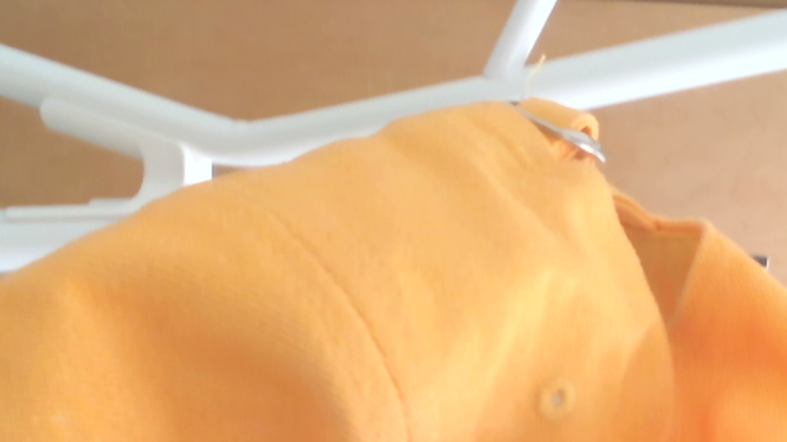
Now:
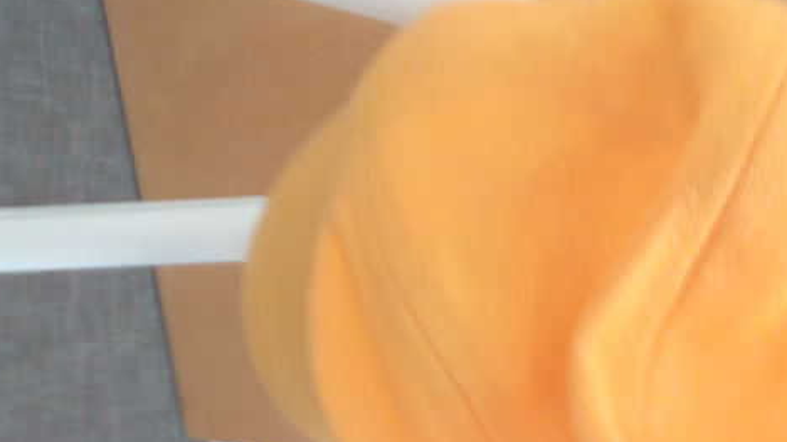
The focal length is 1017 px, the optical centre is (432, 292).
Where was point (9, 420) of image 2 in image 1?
out of view
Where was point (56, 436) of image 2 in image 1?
out of view
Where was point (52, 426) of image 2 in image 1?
out of view
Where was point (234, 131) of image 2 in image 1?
out of view
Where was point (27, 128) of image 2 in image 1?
out of view
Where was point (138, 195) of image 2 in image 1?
out of view
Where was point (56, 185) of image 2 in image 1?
out of view
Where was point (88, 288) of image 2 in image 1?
out of view
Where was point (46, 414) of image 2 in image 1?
out of view
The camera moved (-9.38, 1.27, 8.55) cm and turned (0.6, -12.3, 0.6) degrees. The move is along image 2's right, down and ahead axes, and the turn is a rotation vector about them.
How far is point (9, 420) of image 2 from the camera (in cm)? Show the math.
Same point in image 1: out of view, so can't triangulate
Depth ≈ 192.1 cm
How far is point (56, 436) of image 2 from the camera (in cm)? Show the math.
Same point in image 1: out of view, so can't triangulate
Depth ≈ 204.1 cm
